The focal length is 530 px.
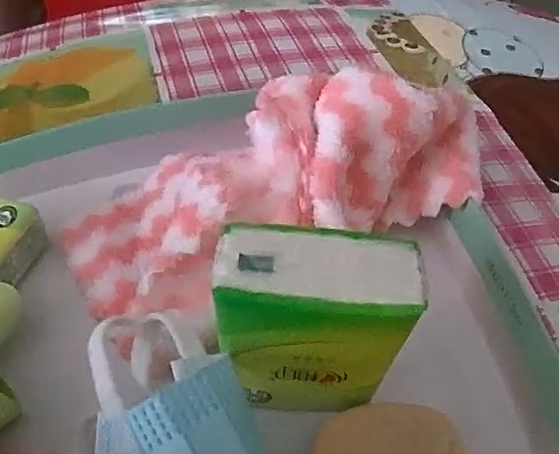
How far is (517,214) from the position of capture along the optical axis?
230 mm

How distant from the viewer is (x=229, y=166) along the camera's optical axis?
0.604 feet

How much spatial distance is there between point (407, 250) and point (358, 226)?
0.183 ft

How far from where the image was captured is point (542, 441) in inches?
5.93

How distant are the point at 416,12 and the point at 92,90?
0.748ft

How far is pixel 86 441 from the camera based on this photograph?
138mm

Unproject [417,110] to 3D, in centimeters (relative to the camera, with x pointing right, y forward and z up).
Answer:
(4.6, 17.4, 4.1)

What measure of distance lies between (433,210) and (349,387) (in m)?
0.082

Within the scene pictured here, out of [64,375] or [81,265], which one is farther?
[81,265]

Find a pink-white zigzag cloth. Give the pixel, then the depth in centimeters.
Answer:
(350, 153), 17.5 centimeters

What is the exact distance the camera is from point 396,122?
6.86 inches

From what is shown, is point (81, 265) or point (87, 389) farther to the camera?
point (81, 265)

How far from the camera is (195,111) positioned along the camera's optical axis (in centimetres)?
22.2

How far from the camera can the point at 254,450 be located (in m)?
0.117

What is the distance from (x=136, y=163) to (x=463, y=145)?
13.5 cm

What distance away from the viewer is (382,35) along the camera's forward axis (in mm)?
327

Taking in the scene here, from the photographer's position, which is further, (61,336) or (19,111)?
(19,111)

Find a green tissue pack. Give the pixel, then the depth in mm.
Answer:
(316, 317), 115 mm

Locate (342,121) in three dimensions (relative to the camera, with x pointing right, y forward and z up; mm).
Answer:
(21, 173, 36)
